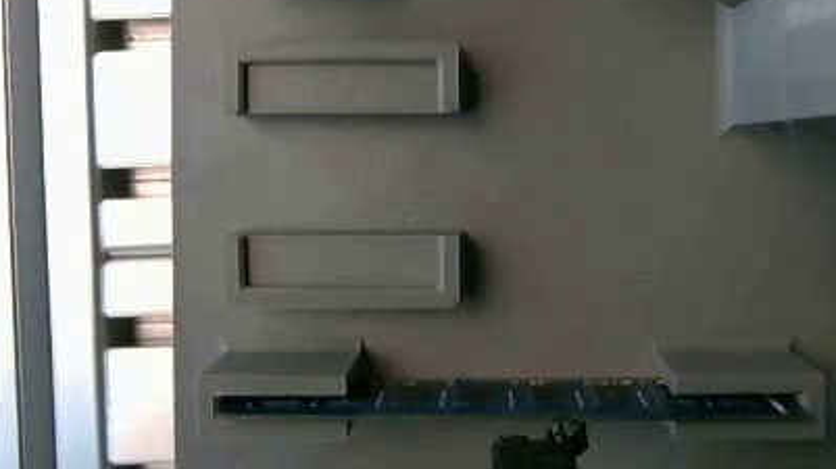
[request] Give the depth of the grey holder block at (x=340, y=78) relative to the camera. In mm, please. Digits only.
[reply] 203
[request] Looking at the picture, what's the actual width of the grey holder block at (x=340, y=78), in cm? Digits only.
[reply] 1.7
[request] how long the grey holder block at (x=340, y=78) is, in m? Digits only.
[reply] 0.057
